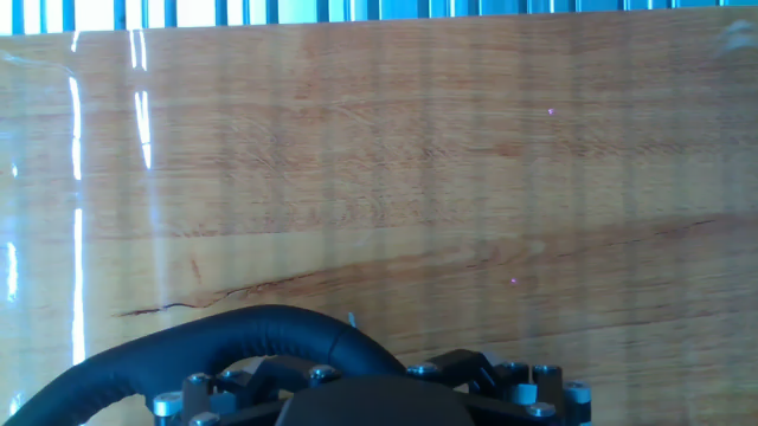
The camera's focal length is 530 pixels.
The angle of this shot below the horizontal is 89°.
